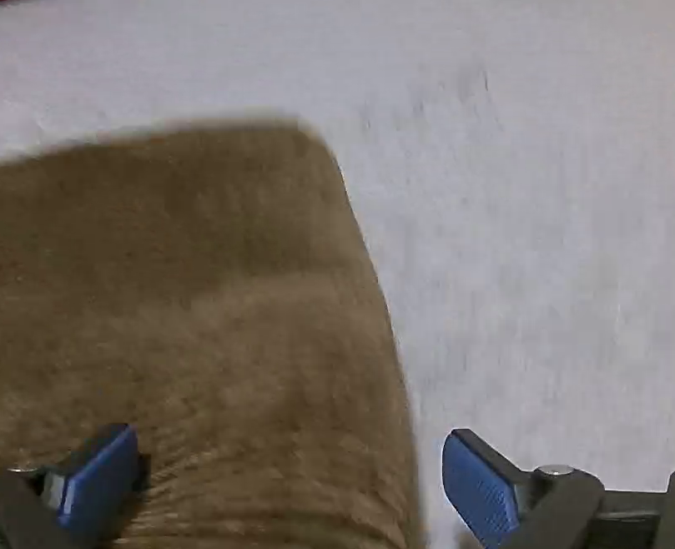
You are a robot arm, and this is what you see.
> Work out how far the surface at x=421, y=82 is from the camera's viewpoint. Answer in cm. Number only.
44.8
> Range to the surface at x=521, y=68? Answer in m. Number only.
0.471
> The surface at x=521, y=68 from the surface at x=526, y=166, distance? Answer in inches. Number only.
6.3
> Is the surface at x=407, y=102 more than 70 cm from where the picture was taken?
No.
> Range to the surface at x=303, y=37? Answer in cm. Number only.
52.8
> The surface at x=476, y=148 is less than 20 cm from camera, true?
No.
